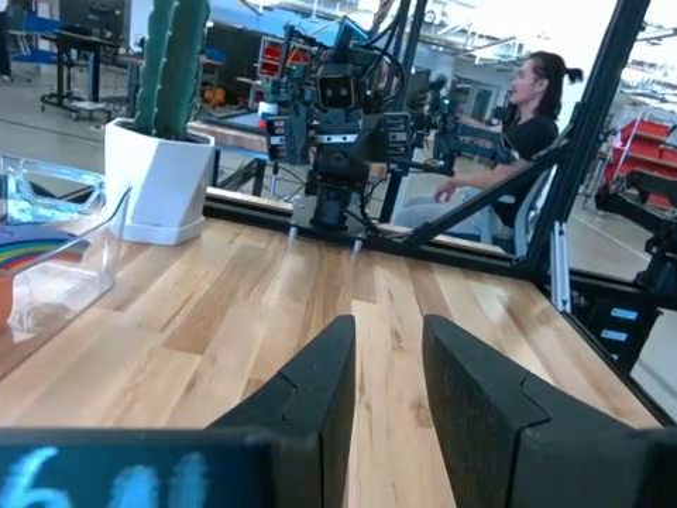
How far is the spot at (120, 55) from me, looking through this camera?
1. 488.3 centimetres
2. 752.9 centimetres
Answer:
1. 488.3 centimetres
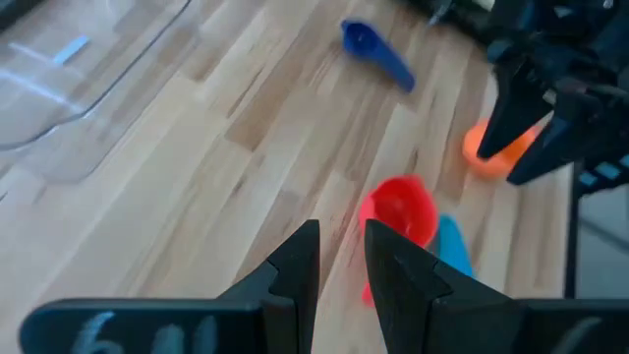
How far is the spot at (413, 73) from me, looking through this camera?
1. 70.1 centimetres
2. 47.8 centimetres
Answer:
2. 47.8 centimetres
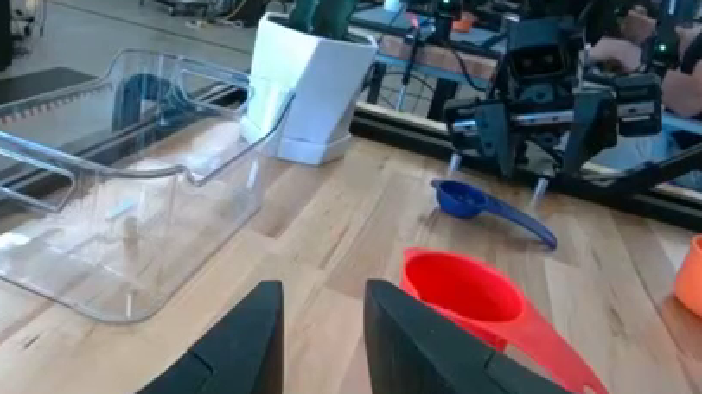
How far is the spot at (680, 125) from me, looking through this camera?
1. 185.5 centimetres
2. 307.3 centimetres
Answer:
1. 185.5 centimetres
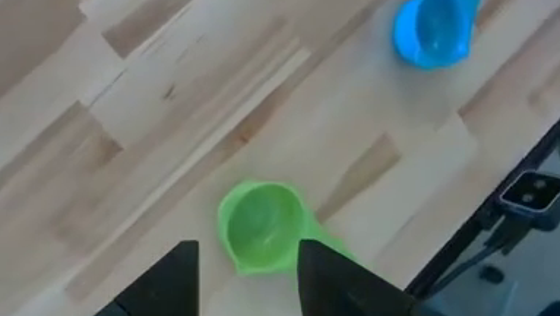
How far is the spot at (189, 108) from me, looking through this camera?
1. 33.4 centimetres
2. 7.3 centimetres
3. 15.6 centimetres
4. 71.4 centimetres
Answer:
1. 33.4 centimetres
